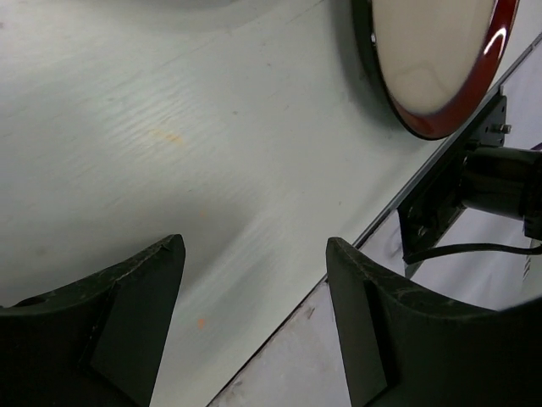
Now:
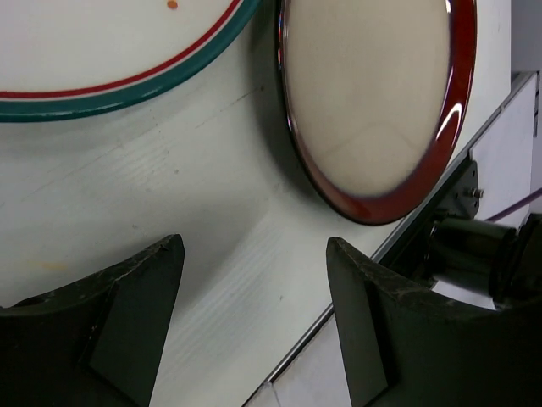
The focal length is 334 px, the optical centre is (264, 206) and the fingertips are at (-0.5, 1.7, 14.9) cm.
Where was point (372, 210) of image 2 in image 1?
[427, 124]
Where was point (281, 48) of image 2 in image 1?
out of view
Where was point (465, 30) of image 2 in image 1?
out of view
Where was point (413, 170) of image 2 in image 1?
[456, 94]
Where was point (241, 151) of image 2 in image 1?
[318, 54]
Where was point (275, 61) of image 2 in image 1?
out of view
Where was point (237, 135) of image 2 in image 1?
[316, 37]
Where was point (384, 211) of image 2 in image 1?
[435, 126]
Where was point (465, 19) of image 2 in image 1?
out of view
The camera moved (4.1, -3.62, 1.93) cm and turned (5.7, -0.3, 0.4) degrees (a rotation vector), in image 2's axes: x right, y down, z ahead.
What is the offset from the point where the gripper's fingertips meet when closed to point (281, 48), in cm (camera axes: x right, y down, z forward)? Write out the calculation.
Same point in image 1: out of view, so can't triangulate
Depth by eye ≈ 13.9 cm
Right of the camera = (x − centre x) × depth ÷ focal length = (281 − 264) × 13.9 ÷ 334 = 0.7 cm
Down from the camera = (y − centre y) × depth ÷ focal length = (48 − 206) × 13.9 ÷ 334 = -6.6 cm
Offset = (right, down, depth) − fingertips = (0.7, -6.6, 13.9) − (-0.5, 1.7, 14.9) = (1.2, -8.3, -1.0) cm
Between the fingers? no
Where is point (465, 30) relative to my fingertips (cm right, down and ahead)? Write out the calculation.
Same point in image 1: out of view, so can't triangulate
Depth by eye ≈ 25.4 cm
Right of the camera ≈ 15.5 cm
Down from the camera ≈ -13.6 cm
Offset = (right, down, depth) − fingertips = (15.5, -13.6, 25.4) − (-0.5, 1.7, 14.9) = (16.0, -15.3, 10.5) cm
Between the fingers? no
